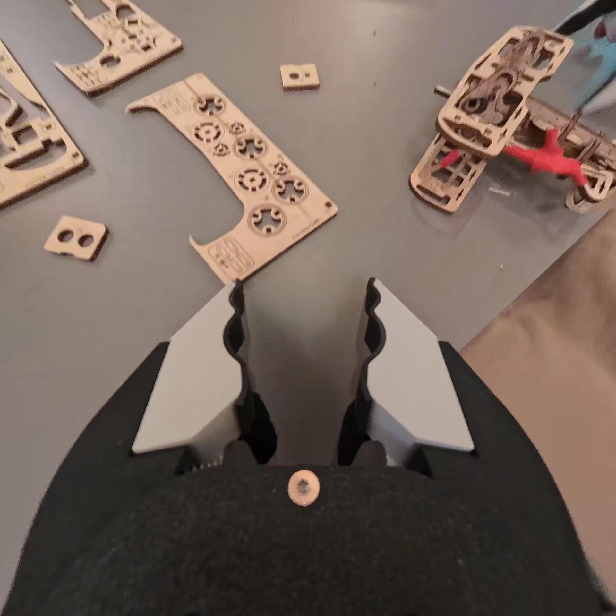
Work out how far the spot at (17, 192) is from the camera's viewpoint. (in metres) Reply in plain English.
The depth is 0.166 m.
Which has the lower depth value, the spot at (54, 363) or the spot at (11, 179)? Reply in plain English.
The spot at (54, 363) is nearer the lens.
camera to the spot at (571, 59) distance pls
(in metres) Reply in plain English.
I'd say 0.236 m.
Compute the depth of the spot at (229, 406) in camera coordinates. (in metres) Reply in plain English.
Close to 0.069 m.
